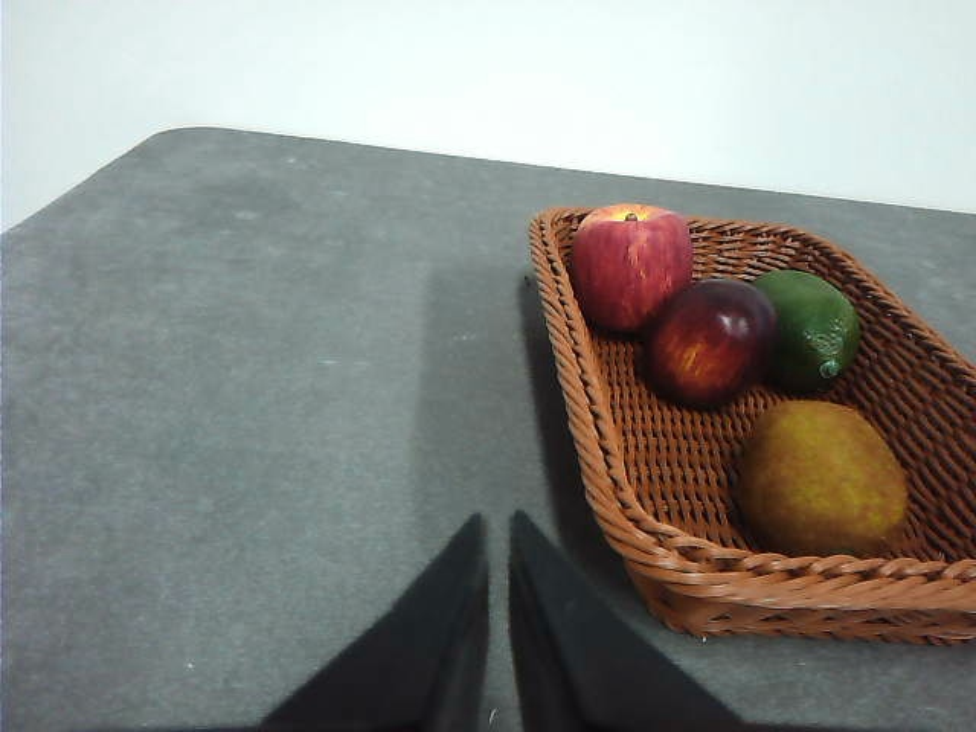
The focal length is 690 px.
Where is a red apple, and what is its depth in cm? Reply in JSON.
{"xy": [632, 247], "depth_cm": 36.8}
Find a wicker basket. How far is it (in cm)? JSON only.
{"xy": [656, 458], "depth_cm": 31.8}
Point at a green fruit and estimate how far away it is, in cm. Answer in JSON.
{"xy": [818, 328], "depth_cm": 35.1}
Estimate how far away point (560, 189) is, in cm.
66.2
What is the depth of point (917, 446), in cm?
31.9
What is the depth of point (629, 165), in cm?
73.1
